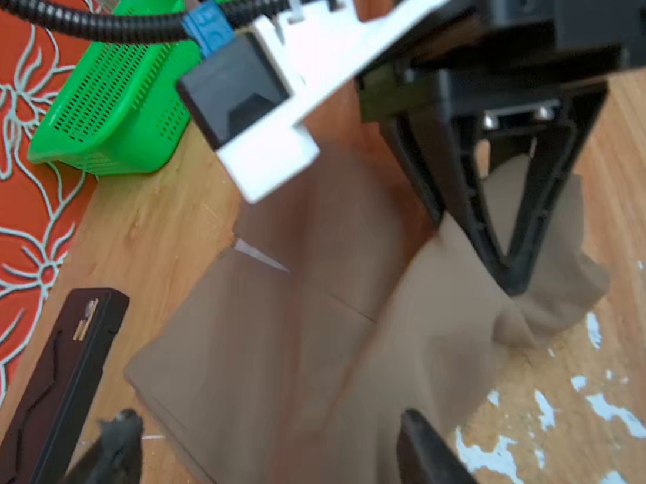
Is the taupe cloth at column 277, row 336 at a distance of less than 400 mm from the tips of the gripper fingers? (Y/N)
Y
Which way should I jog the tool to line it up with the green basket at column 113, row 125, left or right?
left
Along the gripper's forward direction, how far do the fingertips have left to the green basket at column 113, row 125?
0.341 m
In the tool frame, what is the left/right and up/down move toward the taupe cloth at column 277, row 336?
0.005 m right; 0.112 m down
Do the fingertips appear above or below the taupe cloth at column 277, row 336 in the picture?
below
